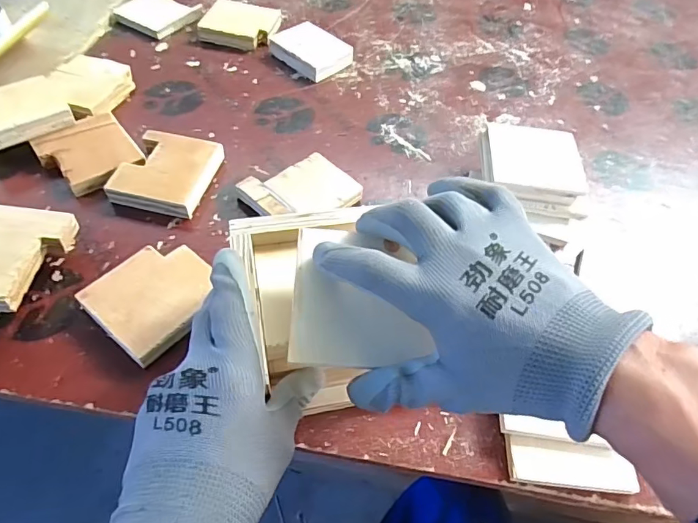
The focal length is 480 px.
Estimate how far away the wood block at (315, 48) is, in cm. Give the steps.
Opposite edges: (278, 32), (342, 69)
Real span: about 9.8 cm
Apparent span = sqrt((342 - 278)^2 + (69 - 32)^2) = 74 px
Depth = focal length * real span / apparent span = 480 * 9.8 / 74 = 63.6 cm
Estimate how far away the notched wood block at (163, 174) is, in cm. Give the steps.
Opposite edges: (103, 188), (223, 147)
Real span: about 12.7 cm
Apparent span = sqrt((223 - 103)^2 + (188 - 147)^2) = 127 px
Depth = focal length * real span / apparent span = 480 * 12.7 / 127 = 48.0 cm
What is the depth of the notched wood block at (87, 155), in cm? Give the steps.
Opposite edges: (41, 165), (118, 122)
Real span: about 9.1 cm
Apparent span = sqrt((118 - 41)^2 + (165 - 122)^2) = 88 px
Depth = focal length * real span / apparent span = 480 * 9.1 / 88 = 49.6 cm
